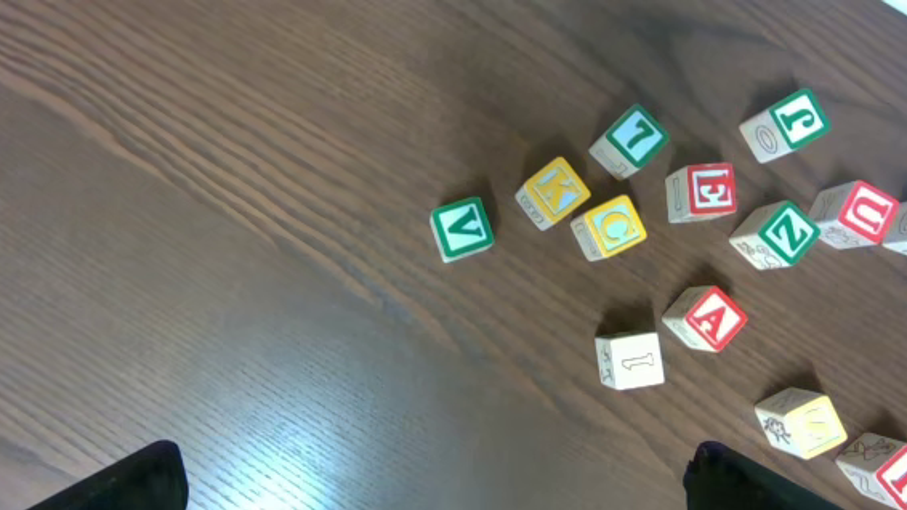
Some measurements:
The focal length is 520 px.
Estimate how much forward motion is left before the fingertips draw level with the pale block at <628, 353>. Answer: approx. 187 mm
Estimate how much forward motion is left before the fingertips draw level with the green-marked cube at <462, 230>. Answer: approx. 219 mm
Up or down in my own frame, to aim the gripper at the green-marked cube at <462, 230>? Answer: down
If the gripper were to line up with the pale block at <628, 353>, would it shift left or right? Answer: right
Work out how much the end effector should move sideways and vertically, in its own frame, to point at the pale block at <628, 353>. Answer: right: 116 mm / down: 96 mm
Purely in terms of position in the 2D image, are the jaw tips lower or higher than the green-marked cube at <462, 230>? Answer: lower
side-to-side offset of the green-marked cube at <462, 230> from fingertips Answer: right: 18 mm
